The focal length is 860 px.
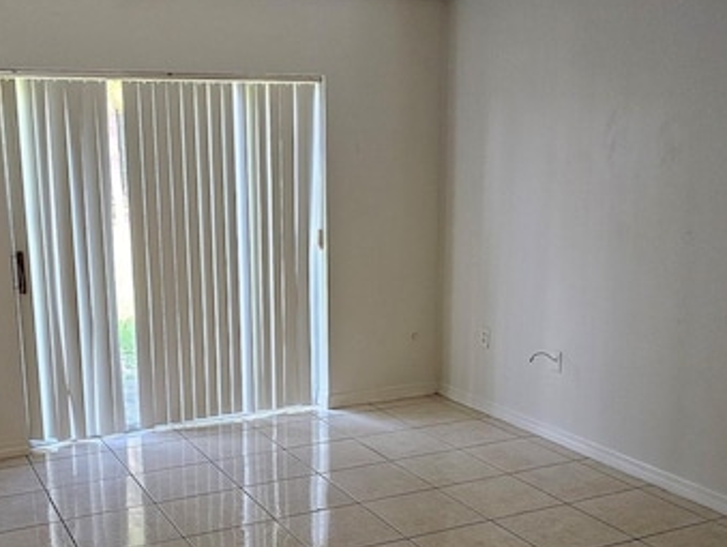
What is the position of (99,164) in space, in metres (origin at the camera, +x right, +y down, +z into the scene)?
(-1.32, -0.54, 4.24)

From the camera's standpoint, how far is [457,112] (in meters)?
5.05

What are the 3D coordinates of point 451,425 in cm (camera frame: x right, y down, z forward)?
(48, 85, 477)

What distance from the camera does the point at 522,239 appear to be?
463cm

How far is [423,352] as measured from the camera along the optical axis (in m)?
5.37

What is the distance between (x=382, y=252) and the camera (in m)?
5.12

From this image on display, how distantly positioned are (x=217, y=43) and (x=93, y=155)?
864 mm

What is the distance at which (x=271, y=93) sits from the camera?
4.68 meters

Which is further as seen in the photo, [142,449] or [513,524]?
[142,449]

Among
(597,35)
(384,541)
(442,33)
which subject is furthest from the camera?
(442,33)

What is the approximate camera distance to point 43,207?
4149mm

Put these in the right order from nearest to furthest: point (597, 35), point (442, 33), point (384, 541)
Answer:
point (384, 541), point (597, 35), point (442, 33)

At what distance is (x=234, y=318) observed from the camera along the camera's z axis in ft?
15.5

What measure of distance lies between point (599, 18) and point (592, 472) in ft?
6.84

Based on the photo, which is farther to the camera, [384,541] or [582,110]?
[582,110]

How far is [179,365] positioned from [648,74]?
271 centimetres

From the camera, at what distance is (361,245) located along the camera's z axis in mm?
5051

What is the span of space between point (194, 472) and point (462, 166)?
2.33 metres

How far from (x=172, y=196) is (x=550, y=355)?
2122 mm

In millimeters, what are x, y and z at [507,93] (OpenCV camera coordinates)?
(745, -939, 4661)

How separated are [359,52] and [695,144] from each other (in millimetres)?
1976

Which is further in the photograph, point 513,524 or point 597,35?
point 597,35

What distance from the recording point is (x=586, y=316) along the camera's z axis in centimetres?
425
